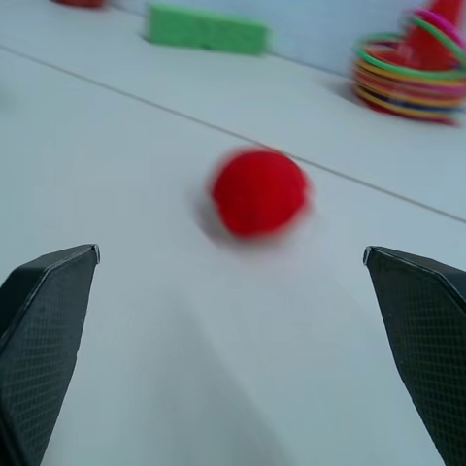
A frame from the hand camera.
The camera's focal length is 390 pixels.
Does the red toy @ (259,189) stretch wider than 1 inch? yes
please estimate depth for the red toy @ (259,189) 20.1 centimetres
